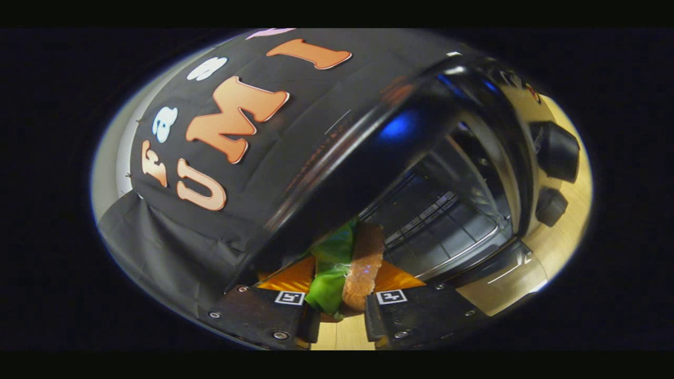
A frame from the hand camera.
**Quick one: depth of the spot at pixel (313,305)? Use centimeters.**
6.7 cm.

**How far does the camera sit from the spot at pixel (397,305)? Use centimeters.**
5.7 cm.

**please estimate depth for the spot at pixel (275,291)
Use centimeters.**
6.8 cm.

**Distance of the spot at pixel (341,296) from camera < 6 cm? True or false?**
False.

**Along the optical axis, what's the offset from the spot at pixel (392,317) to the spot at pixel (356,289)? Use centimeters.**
2.8 cm.

